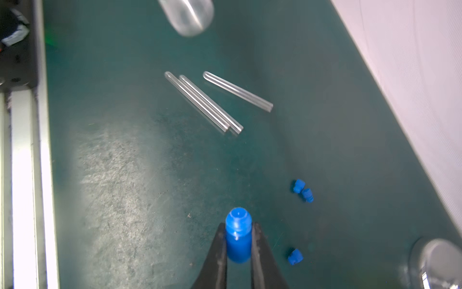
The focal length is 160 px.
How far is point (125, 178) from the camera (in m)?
0.247
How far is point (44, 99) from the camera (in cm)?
25.2
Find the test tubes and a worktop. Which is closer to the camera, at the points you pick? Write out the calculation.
Test tubes: pixel (211, 103), depth ≈ 31.9 cm
Worktop: pixel (125, 175), depth ≈ 24.8 cm
Depths: 24.8 < 31.9
Closer to the camera: worktop
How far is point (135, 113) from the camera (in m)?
0.279
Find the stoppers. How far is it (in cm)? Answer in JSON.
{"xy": [298, 185], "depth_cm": 30.6}
